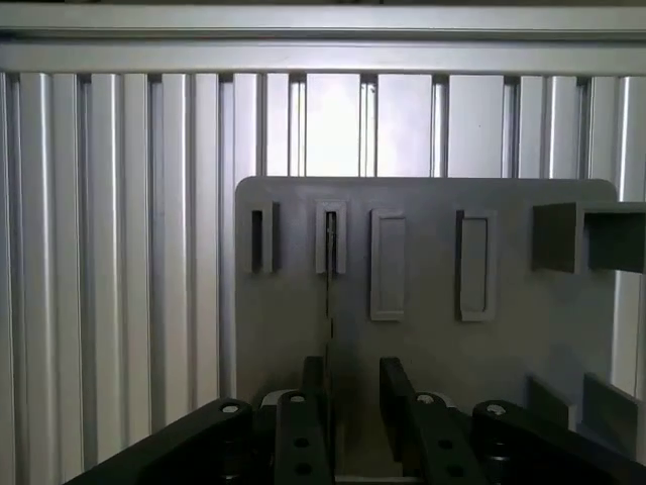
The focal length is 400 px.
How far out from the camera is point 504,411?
9.9 cm

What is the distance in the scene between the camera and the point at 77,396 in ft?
0.746

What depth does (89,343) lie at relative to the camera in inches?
8.96

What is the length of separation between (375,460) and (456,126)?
19.1 cm

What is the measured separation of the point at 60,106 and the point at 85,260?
3.47 inches

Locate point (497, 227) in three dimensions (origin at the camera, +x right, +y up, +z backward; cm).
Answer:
(9.4, 1.0, -21.3)

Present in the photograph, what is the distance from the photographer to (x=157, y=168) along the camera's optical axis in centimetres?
22.6

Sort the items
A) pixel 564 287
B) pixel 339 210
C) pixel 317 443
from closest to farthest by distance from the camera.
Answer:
pixel 317 443
pixel 339 210
pixel 564 287

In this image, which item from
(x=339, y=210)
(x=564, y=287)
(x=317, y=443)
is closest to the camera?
(x=317, y=443)

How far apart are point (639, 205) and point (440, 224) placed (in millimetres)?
88

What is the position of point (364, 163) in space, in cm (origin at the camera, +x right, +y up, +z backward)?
(2.4, 4.7, -22.3)

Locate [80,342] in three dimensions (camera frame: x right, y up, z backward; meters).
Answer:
(-0.139, -0.054, -0.226)

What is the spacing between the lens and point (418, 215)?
0.213 meters

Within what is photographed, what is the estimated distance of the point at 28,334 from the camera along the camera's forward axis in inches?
8.94

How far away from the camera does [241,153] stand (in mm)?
222

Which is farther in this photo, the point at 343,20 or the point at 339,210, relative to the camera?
the point at 343,20

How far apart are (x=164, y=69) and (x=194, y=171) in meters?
0.059

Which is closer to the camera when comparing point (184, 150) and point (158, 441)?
point (158, 441)

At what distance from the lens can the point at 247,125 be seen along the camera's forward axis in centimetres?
22.2

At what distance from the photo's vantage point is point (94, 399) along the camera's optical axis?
0.749ft

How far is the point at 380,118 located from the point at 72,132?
6.85 inches

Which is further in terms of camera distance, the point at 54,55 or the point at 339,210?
the point at 54,55

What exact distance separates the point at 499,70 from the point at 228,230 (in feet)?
0.576
